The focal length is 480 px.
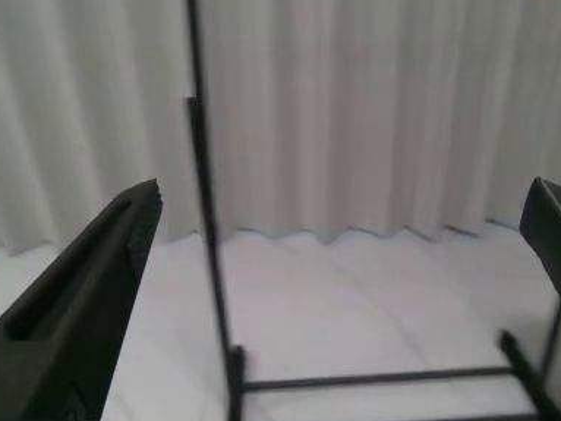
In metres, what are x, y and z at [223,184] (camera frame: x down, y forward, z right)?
(-0.089, 1.662, -0.195)

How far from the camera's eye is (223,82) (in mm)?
1502

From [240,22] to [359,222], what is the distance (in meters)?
0.812

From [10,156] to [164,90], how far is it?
0.564 metres

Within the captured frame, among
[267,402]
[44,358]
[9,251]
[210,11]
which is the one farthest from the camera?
[9,251]

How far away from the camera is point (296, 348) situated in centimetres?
127.3

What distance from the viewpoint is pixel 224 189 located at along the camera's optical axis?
5.504 ft

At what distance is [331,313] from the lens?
4.569 ft

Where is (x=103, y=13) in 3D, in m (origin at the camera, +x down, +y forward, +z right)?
(-0.570, 1.397, -0.512)

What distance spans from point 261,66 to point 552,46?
2.991 ft

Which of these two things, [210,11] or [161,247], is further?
[161,247]

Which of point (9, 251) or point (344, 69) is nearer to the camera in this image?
point (344, 69)

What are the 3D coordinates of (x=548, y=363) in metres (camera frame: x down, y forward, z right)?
(0.344, 1.035, 0.604)

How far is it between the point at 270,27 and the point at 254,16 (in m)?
0.055

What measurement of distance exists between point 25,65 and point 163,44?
0.415 metres

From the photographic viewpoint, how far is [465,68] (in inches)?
57.25

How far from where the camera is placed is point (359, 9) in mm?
1392

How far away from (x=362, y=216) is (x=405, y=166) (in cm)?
24.9

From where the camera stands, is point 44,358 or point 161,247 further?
point 161,247

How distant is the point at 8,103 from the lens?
1.475m

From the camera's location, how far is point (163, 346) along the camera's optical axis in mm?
1292

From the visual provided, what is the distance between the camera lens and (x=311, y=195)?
170.0cm

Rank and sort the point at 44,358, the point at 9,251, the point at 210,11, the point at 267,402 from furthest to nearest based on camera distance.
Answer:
the point at 9,251
the point at 210,11
the point at 267,402
the point at 44,358
